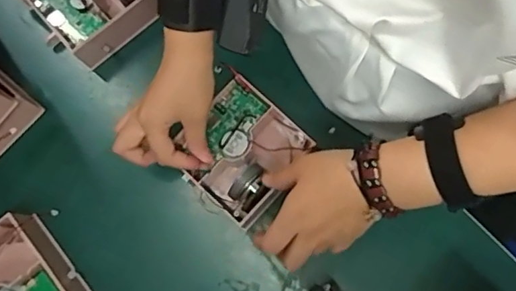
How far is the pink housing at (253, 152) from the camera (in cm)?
49.9
